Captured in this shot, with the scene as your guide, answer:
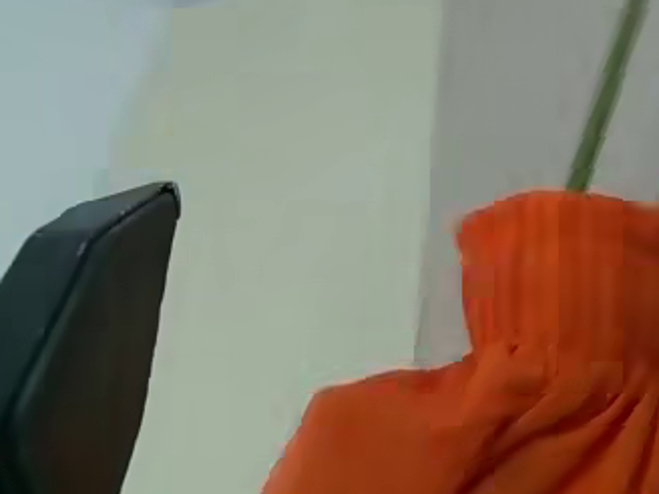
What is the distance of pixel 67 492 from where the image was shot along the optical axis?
0.231 feet

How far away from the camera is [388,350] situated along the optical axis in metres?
0.416

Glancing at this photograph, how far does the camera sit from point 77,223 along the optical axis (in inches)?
3.25

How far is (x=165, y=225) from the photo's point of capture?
0.099 m

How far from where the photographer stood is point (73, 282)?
0.073m

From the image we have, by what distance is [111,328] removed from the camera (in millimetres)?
79
